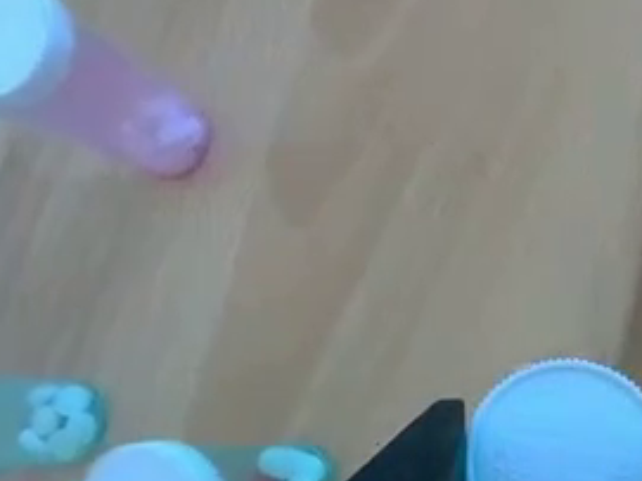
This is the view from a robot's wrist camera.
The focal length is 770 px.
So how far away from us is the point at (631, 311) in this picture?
The point at (631, 311) sits about 174 millimeters away.

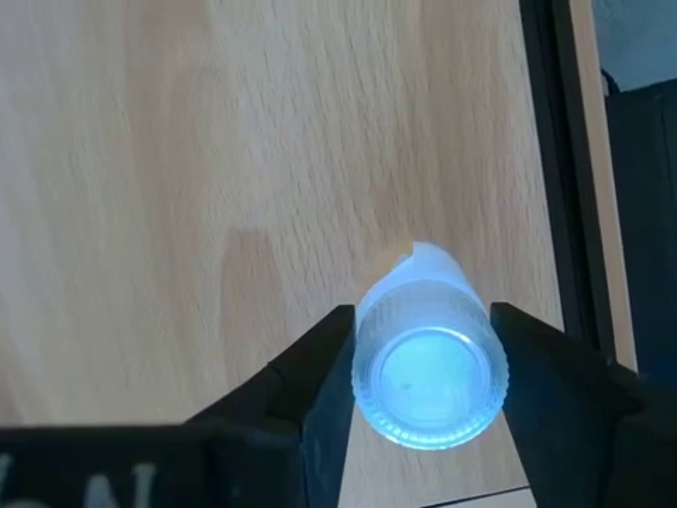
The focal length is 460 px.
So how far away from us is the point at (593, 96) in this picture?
The point at (593, 96) sits about 155 millimeters away.

